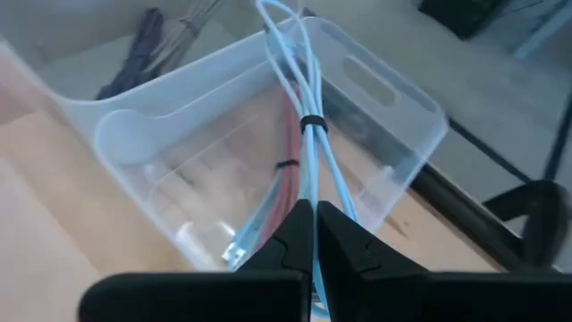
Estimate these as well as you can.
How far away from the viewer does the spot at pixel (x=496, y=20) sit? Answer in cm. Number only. 235.5
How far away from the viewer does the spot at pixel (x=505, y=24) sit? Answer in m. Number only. 2.360
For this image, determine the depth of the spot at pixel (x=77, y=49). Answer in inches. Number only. 9.9
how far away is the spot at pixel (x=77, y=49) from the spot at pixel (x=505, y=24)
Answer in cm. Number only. 305.7
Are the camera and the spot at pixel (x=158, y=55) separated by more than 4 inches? yes
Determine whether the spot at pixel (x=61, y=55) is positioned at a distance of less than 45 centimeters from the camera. yes
